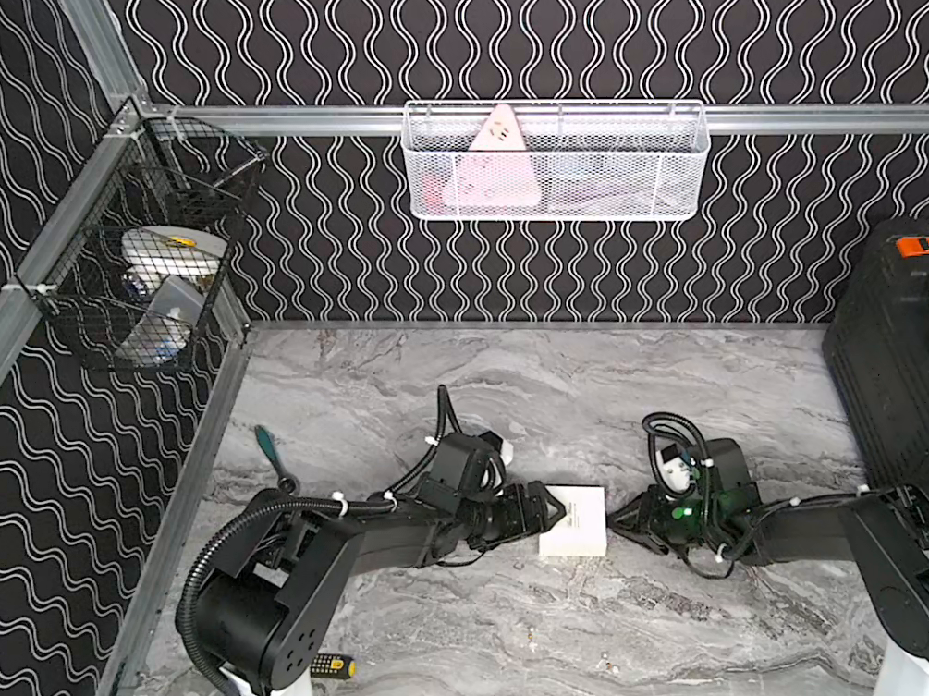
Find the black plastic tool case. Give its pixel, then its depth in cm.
(900, 343), 92.7 cm
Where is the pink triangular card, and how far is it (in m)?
(499, 169), 0.879 m
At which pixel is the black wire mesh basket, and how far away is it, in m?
(141, 274), 0.840 m
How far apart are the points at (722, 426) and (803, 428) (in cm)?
13.1
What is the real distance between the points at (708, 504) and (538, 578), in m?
0.262
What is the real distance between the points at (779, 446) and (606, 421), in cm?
27.2
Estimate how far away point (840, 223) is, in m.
1.101
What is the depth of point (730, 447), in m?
0.813
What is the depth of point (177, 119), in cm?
92.6
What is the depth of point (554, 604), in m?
0.915
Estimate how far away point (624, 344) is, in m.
1.213
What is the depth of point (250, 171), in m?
0.935
